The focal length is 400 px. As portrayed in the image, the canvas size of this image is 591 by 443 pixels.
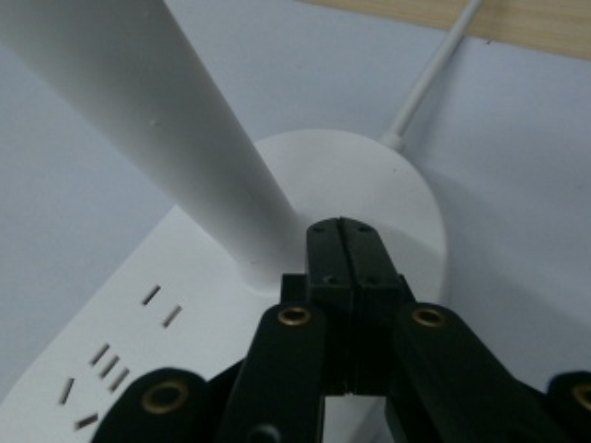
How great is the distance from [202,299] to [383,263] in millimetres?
66

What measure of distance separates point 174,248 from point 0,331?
0.120 meters

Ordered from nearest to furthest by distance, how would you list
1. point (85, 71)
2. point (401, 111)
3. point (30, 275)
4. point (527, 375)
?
point (85, 71) → point (527, 375) → point (401, 111) → point (30, 275)

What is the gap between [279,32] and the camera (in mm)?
227

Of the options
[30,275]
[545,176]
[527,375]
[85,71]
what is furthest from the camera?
[30,275]

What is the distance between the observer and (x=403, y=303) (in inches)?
3.01

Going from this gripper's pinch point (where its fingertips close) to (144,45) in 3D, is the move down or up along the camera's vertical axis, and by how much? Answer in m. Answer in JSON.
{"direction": "up", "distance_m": 0.034}

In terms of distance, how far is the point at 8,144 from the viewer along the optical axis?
0.883 ft

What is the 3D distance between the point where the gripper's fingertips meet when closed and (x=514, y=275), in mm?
64

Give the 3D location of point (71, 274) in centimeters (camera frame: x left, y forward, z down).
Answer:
(10.8, 19.2, 2.5)

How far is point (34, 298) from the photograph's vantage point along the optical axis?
0.193 m

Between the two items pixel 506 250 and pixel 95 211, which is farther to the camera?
pixel 95 211

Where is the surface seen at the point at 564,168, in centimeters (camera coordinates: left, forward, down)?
(-9.4, 13.9, -1.8)

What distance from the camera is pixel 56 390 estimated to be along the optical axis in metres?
0.126

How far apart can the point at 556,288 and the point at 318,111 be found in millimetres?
120

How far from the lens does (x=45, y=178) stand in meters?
0.237

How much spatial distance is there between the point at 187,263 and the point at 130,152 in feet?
0.223

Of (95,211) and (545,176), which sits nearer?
(545,176)

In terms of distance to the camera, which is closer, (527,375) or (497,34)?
(527,375)

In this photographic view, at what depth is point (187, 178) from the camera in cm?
7.8

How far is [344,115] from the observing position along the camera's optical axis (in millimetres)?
182

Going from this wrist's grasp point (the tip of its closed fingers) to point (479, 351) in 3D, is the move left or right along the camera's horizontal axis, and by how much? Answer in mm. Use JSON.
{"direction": "right", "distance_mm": 19}

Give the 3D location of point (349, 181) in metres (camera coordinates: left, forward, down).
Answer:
(-0.017, 0.129, -0.013)

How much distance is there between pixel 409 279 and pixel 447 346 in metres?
0.046

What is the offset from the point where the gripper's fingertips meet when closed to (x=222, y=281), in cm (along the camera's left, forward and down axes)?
(3.2, 1.3, 1.0)

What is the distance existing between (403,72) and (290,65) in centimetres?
6.1

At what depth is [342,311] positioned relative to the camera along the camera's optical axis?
74 mm
